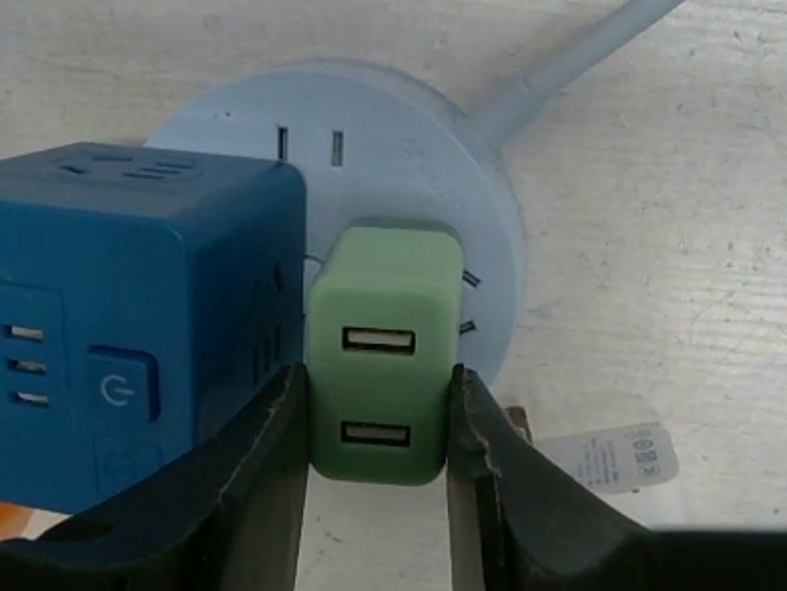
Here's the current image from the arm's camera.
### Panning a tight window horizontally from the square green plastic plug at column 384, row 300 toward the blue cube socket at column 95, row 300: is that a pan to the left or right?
Left

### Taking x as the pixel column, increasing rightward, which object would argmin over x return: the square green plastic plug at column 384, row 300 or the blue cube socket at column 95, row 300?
The blue cube socket

